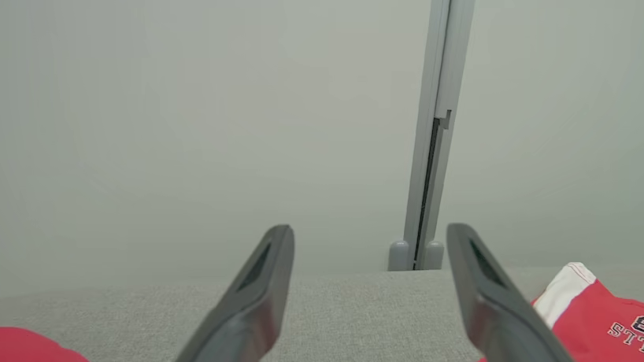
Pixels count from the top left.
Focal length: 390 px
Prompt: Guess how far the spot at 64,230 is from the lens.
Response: 70.9cm

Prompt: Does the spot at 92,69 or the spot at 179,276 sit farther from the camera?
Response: The spot at 179,276

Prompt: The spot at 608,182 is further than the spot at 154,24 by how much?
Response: 10.8cm

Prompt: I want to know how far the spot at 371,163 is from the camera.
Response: 69.3cm

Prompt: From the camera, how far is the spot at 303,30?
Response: 61.5cm

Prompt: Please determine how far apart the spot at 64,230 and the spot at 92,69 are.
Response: 28.0cm

